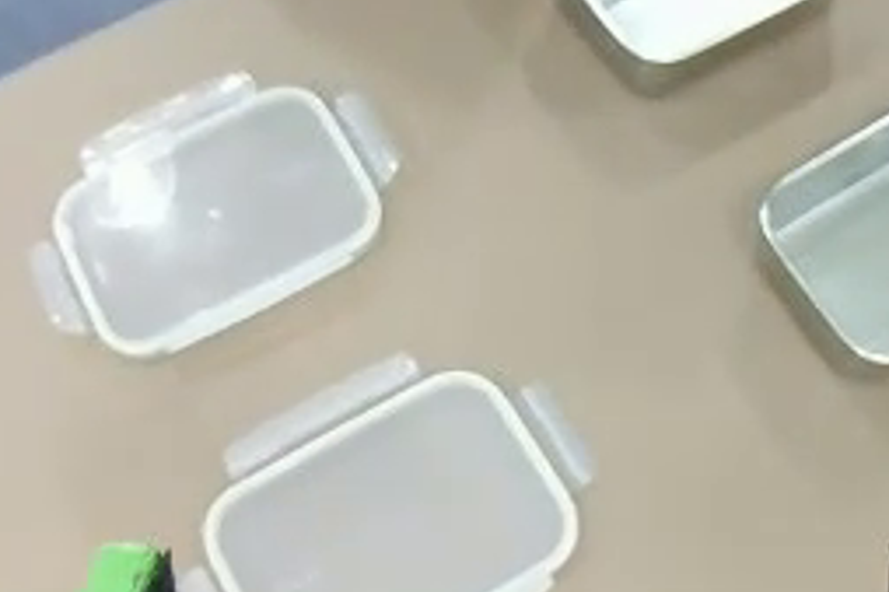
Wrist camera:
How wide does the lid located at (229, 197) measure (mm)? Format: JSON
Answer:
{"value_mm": 212}
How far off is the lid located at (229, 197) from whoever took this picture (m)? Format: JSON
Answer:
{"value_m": 0.762}
